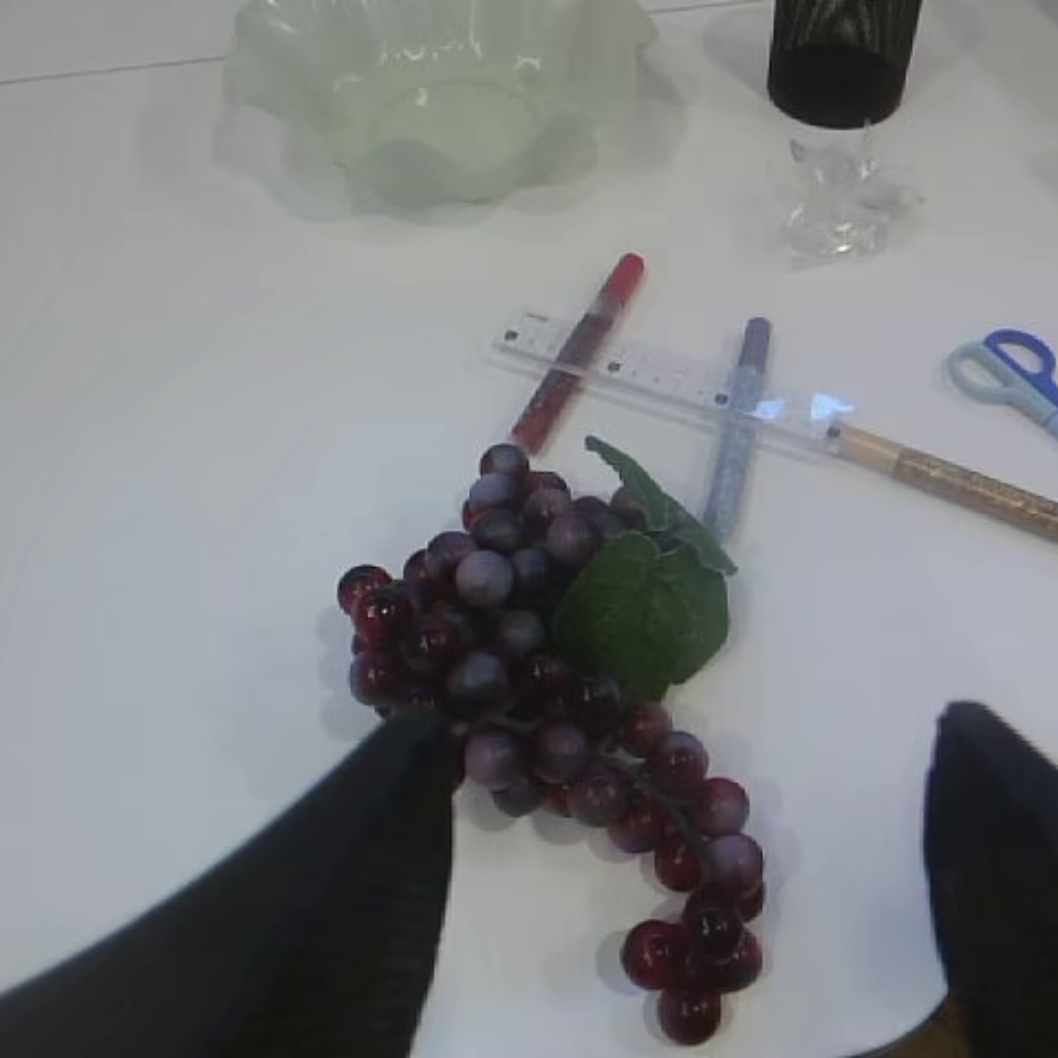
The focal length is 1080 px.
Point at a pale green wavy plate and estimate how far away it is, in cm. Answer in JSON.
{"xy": [437, 91], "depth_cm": 62.6}
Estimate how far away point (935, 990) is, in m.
0.330
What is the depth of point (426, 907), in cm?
10.9
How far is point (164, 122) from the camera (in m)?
0.601
